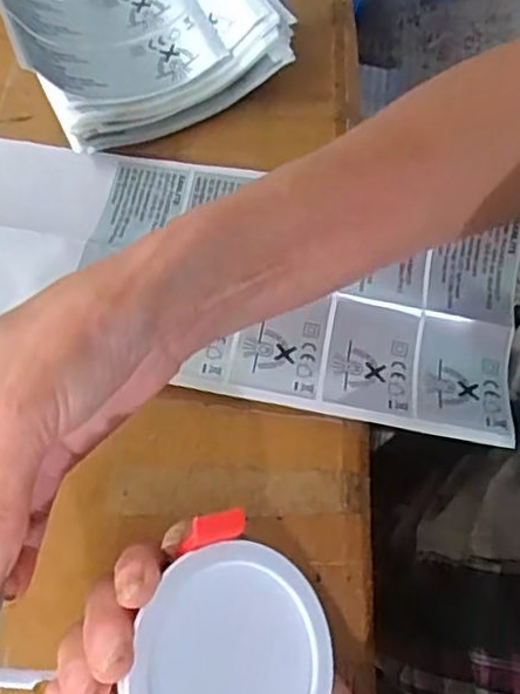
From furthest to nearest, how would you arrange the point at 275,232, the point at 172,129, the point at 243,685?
the point at 172,129 > the point at 275,232 > the point at 243,685

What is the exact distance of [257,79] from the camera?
1.302 feet

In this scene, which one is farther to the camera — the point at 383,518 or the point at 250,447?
the point at 383,518

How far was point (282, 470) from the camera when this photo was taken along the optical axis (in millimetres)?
321

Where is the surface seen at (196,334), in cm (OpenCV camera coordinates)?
(-2.3, -0.5, 25.8)

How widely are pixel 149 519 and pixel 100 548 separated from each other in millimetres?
24

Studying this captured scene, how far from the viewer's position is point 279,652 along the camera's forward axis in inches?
9.10

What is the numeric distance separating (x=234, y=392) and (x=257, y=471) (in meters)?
0.04

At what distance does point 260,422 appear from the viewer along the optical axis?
32.9 centimetres

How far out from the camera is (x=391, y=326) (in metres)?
0.35

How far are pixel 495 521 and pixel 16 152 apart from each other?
1.023ft

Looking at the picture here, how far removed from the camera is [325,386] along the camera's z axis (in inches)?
13.08

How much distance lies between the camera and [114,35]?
15.95 inches

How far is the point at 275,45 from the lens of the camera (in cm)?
38.8

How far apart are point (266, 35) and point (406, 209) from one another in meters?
0.16

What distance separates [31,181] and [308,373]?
182mm

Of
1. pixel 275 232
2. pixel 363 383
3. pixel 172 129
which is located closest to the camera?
pixel 275 232

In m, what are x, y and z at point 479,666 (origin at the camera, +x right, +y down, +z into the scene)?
(0.096, 0.140, 0.333)

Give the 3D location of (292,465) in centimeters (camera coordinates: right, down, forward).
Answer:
(1.4, 5.2, 32.2)

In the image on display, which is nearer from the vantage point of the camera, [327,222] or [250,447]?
[327,222]

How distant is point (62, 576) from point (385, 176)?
20.7 centimetres

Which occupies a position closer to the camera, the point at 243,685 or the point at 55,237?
the point at 243,685

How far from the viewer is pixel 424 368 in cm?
34.8
